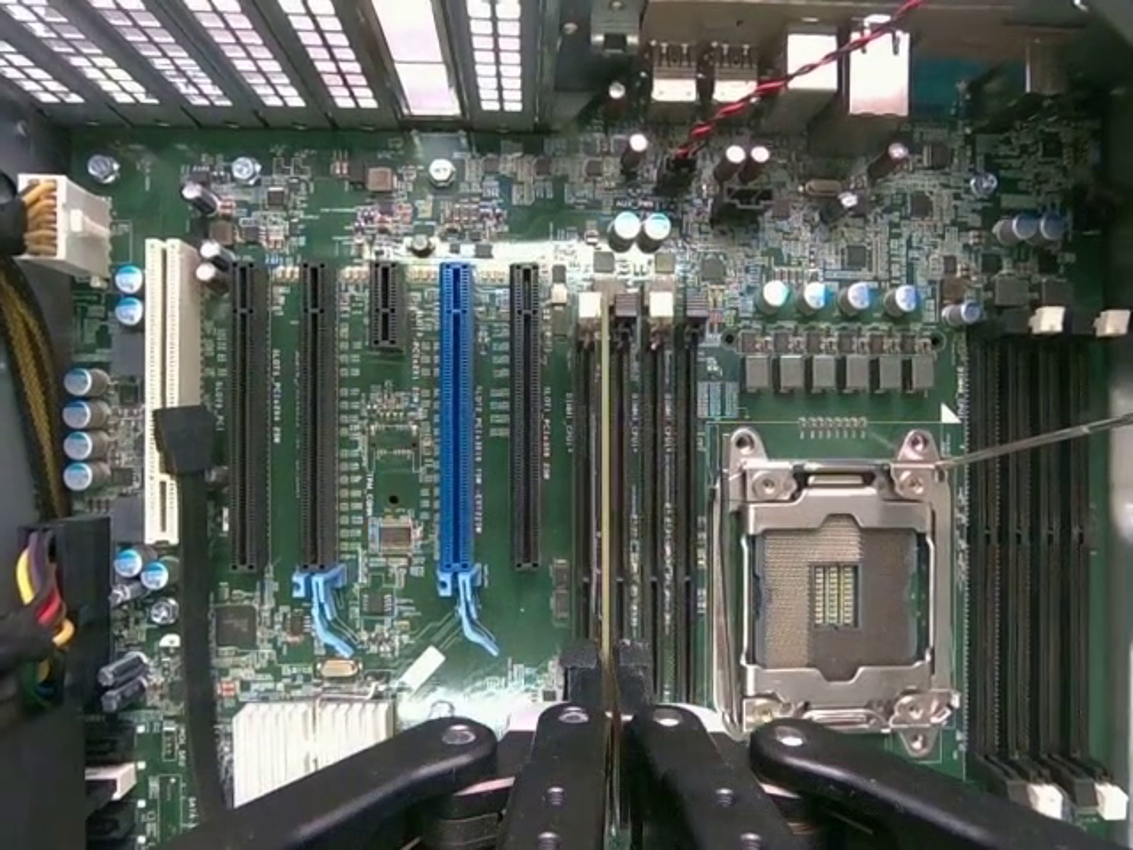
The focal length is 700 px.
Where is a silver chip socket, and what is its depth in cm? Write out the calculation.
Pixel: (832, 578)
Opposite edges: (736, 593), (951, 587)
Apparent span = √((951 − 736)² + (593 − 587)²) = 215 px
Real span ≈ 6.9 cm
Depth = focal length × real span / apparent span = 700 × 6.9 / 215 = 22.5 cm
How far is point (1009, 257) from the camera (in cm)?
22.2
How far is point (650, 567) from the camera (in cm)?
21.3
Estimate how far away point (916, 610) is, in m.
0.217
